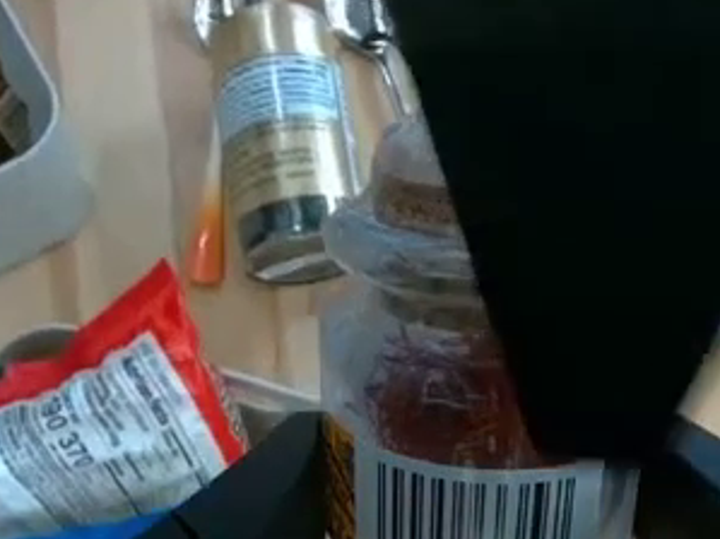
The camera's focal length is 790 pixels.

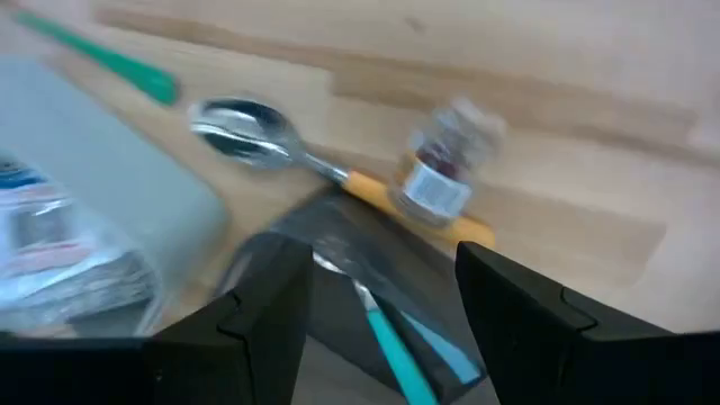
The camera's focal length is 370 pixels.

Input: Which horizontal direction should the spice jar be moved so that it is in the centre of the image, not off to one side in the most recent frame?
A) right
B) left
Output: B
